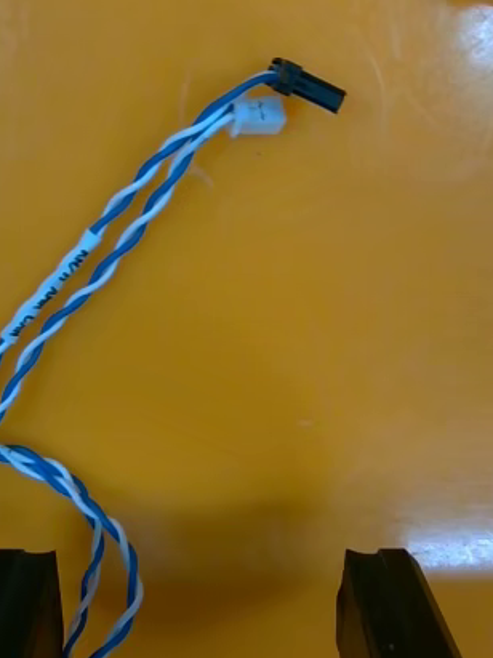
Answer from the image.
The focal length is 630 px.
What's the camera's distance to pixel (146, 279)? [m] 0.103 metres
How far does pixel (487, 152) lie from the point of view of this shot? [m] 0.103 metres
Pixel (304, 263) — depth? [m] 0.106 metres
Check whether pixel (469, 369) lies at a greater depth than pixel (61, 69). yes
